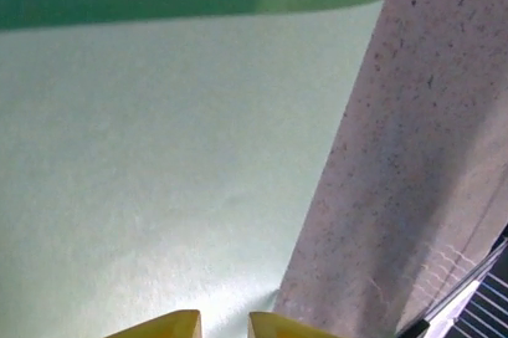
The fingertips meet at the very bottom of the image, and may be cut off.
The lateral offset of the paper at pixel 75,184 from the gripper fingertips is 2.7cm left.
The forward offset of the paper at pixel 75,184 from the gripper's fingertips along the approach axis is 0.8cm.
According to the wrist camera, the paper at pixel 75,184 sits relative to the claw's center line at 2.9cm up.
